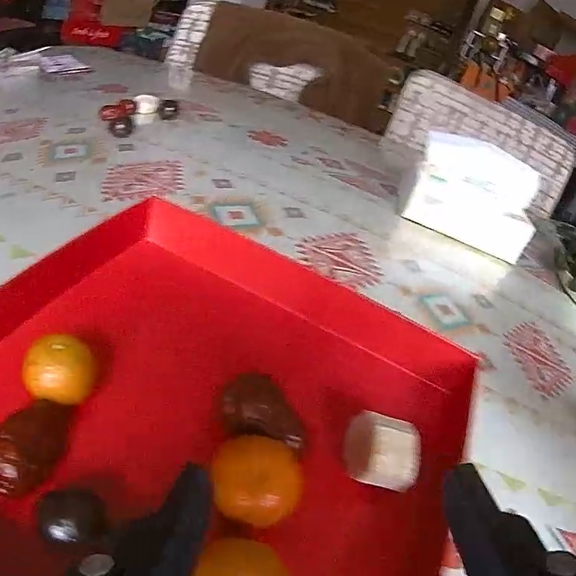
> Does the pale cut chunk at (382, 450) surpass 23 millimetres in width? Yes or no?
Yes
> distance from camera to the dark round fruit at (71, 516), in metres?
0.135 metres
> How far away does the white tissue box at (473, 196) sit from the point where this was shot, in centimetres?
43.8 centimetres
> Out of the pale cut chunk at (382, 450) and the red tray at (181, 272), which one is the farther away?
The red tray
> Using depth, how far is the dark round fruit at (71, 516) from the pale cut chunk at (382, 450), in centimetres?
12.9 centimetres
